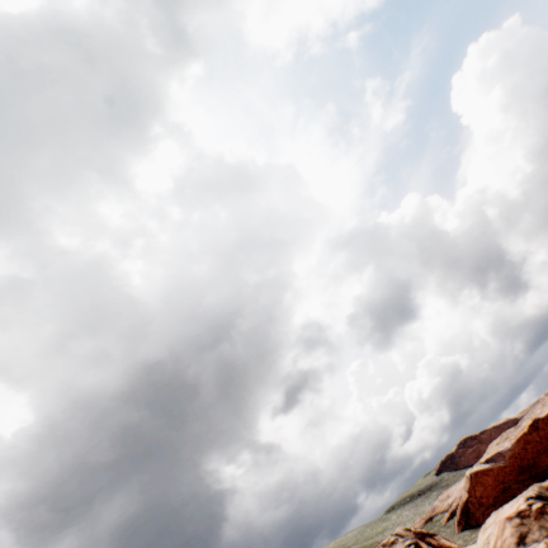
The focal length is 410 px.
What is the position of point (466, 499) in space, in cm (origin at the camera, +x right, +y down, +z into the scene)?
(2606, 3025, 5034)

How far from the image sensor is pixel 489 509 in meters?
47.8

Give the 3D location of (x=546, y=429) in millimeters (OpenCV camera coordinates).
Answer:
(36204, 20637, 48590)

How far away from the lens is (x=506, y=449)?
49337mm

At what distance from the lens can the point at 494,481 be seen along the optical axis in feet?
159

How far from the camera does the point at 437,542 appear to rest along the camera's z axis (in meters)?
40.1

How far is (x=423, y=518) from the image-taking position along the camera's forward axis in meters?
63.8

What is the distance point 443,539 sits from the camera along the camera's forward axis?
135 ft

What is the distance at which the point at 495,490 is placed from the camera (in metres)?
48.2

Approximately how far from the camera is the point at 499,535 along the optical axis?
73.9 feet

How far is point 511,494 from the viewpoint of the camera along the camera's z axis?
4809 cm

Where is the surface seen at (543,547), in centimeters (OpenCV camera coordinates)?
(1354, 1368, 1819)
